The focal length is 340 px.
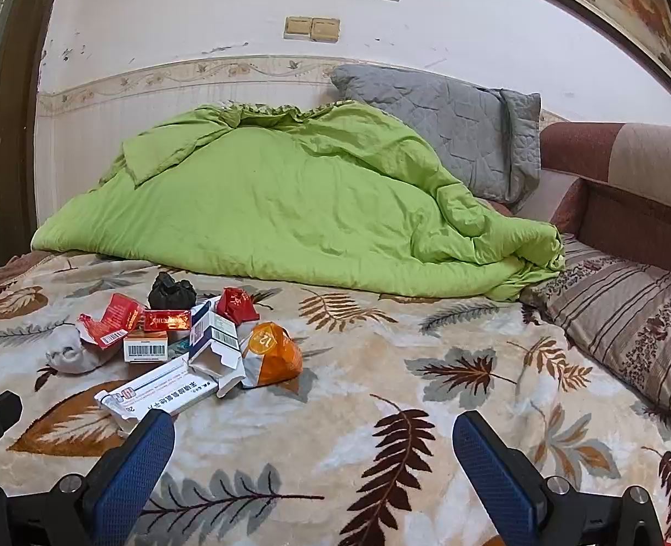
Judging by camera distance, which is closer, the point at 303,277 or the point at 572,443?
the point at 572,443

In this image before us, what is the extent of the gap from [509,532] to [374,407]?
26.0 cm

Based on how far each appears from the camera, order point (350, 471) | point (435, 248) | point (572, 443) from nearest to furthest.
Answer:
point (350, 471), point (572, 443), point (435, 248)

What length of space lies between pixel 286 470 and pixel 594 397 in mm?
409

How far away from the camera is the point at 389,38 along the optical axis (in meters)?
0.895

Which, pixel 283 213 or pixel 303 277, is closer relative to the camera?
pixel 303 277

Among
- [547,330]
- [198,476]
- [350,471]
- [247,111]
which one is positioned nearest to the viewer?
[198,476]

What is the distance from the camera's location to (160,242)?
0.612m

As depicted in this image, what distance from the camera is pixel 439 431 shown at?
277mm

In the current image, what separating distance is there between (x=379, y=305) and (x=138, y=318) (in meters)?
0.374

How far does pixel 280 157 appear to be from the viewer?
2.555 feet

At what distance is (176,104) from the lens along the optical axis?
90.7cm

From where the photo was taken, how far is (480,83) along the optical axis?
3.097 feet

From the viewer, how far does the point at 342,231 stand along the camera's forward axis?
0.700 m

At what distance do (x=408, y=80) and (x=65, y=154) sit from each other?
120.3cm

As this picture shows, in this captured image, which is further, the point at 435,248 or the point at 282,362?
the point at 435,248

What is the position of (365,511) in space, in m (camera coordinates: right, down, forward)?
(0.024, 0.164, 0.190)

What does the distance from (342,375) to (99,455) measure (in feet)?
0.841

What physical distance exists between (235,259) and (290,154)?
35.0cm

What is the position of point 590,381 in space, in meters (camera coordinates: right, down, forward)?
(0.386, 0.144, 0.375)

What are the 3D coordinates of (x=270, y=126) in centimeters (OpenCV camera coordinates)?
(-17.7, -42.6, 89.0)

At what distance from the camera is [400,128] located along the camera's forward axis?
0.795 meters

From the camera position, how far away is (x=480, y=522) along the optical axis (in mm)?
179
